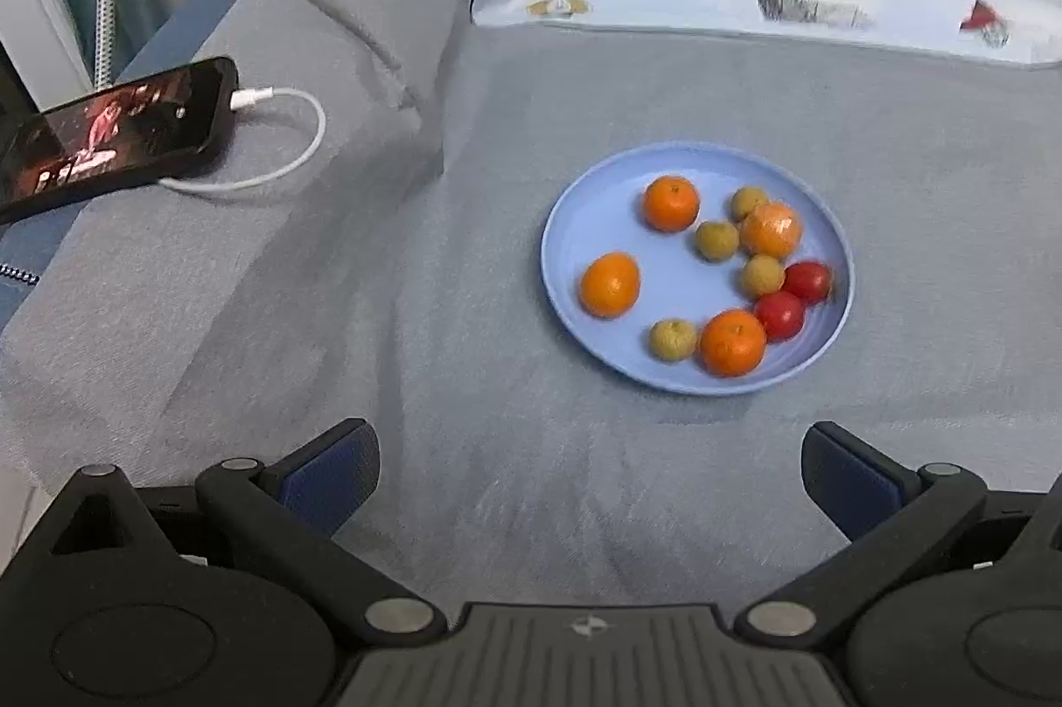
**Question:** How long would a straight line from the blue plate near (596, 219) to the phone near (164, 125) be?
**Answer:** 0.263 m

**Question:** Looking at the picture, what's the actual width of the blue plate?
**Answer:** 0.189 m

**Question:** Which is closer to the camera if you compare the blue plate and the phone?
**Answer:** the phone

